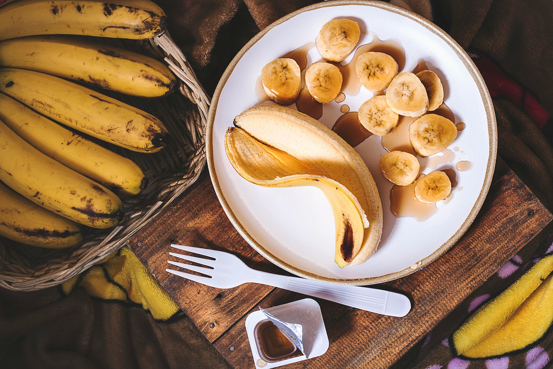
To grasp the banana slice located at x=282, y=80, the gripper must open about 27 mm.
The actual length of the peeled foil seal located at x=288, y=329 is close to 43 mm.
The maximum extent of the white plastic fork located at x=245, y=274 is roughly 180 mm.
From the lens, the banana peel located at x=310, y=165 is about 274 mm away.
